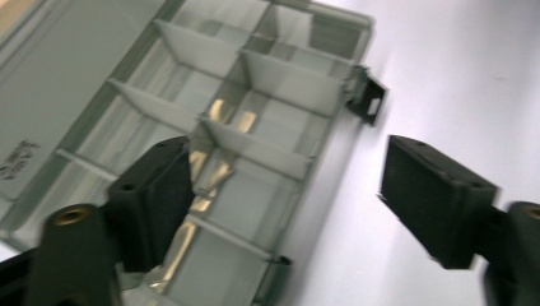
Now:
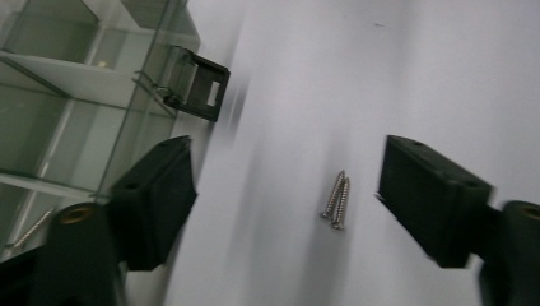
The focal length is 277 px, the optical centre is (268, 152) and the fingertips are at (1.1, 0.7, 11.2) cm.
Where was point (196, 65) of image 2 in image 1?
[366, 83]
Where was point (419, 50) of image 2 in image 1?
[533, 103]
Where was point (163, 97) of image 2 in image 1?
[346, 102]
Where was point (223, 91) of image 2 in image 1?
[380, 105]
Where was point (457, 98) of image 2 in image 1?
out of view
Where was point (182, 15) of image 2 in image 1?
[364, 47]
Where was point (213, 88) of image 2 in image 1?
[374, 102]
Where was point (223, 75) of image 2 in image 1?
[382, 94]
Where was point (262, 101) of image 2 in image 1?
[402, 119]
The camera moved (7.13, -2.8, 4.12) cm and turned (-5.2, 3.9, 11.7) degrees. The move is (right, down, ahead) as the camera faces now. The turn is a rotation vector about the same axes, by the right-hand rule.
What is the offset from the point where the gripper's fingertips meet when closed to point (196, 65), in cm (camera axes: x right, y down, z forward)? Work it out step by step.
Same point in image 1: (366, 83)
Lens distortion: small
With the camera's turn undone = (366, 83) rotated by (5.2, -3.9, -11.7) degrees = (329, 40)
Disparity in x = 329 - 196 = 133 px
Pixels from centre = 329 - 268 = 61 px
Depth = (focal length * move right - pixels from centre * move ahead) / disparity = (277 * 7.13 - 61 * 4.12) / 133 = (1975.01 - 251.32) / 133 = 1723.69 / 133 = 13.0 cm
Right of the camera = (x - centre x) * depth / focal length = (196 - 268) * 13.0 / 277 = -3.4 cm
Down from the camera = (y - centre y) * depth / focal length = (65 - 152) * 13.0 / 277 = -4.1 cm
From the fingertips = (right, down, depth) - fingertips = (-3.4, -4.1, 13.0) - (1.1, 0.7, 11.2) = (-4.5, -4.8, 1.8) cm
Between the fingers? no
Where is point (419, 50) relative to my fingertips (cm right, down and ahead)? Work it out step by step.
Same point in image 1: (533, 103)
Lens distortion: small
With the camera's turn undone = (533, 103) rotated by (5.2, -3.9, -11.7) degrees = (489, 31)
Disparity in x = 489 - 419 = 70 px
Pixels from centre = 489 - 268 = 221 px
Depth = (focal length * move right - pixels from centre * move ahead) / disparity = (277 * 7.13 - 221 * 4.12) / 70 = (1975.01 - 910.52) / 70 = 1064.49 / 70 = 15.2 cm
Right of the camera = (x - centre x) * depth / focal length = (419 - 268) * 15.2 / 277 = 8.3 cm
Down from the camera = (y - centre y) * depth / focal length = (50 - 152) * 15.2 / 277 = -5.6 cm
From the fingertips = (right, down, depth) - fingertips = (8.3, -5.6, 15.2) - (1.1, 0.7, 11.2) = (7.2, -6.3, 4.0) cm
Between the fingers? no
